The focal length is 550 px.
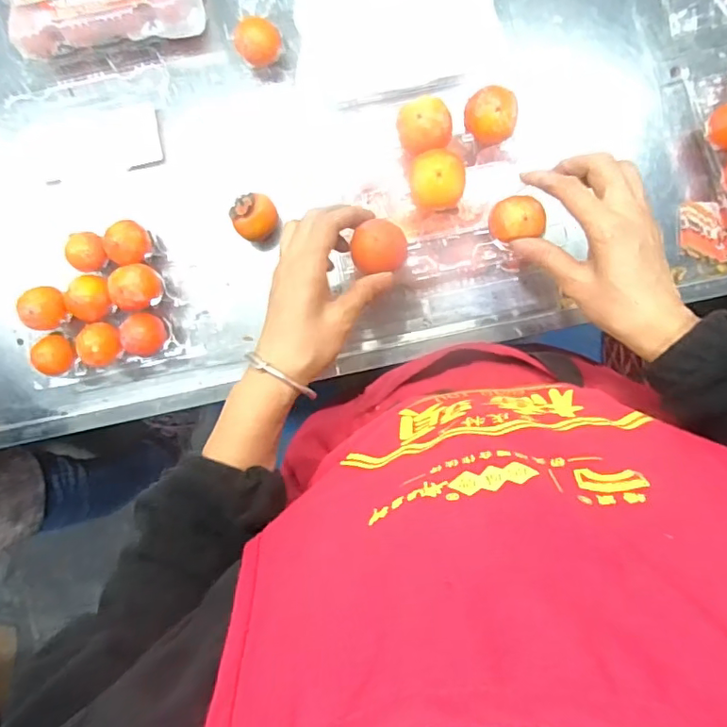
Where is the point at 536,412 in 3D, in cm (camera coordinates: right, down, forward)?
(9.3, 2.6, 30.3)

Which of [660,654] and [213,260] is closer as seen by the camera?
[660,654]

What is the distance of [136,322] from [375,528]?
38.1cm

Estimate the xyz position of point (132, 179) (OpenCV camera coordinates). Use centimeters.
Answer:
(-24.2, -19.4, 56.4)

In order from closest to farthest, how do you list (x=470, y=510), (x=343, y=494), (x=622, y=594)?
(x=622, y=594), (x=470, y=510), (x=343, y=494)

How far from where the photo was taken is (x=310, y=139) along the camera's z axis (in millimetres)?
577

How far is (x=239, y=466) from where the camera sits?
15.07 inches

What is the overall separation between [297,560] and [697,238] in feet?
1.66

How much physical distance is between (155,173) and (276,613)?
0.49 metres

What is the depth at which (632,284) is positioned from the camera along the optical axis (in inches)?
15.15

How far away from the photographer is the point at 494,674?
150 millimetres

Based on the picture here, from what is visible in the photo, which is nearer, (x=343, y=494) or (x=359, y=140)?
(x=343, y=494)

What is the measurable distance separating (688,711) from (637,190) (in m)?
0.35

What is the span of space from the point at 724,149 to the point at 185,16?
1.748ft

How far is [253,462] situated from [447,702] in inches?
10.39

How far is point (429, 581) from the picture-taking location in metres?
0.18

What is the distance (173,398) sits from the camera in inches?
21.57

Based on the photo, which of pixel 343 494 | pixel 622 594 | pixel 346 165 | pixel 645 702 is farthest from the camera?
pixel 346 165

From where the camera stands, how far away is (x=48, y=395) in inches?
23.37

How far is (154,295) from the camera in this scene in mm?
527

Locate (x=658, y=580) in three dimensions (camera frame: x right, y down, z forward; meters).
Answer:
(0.091, 0.066, 0.176)

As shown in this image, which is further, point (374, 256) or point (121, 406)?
point (121, 406)

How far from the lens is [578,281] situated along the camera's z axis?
0.41m
